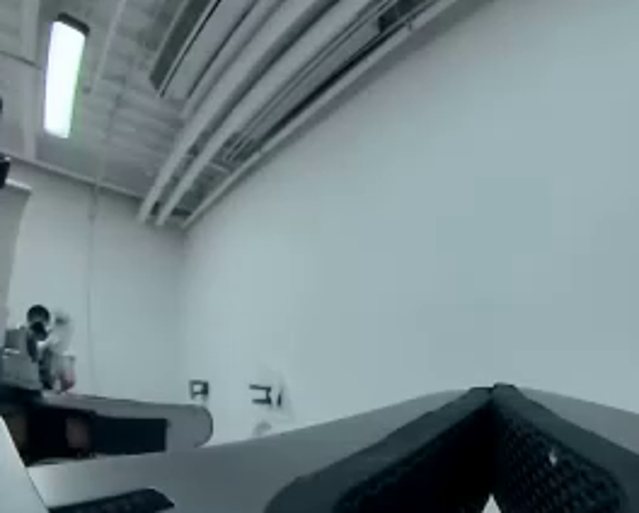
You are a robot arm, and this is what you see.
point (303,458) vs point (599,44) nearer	Point (303,458).
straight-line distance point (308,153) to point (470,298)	138.1 centimeters.
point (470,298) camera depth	98.9 centimeters.
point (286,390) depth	180.1 centimeters.
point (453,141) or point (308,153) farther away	Point (308,153).
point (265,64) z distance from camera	186.3 centimeters.
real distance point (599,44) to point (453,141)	58.0 centimeters.
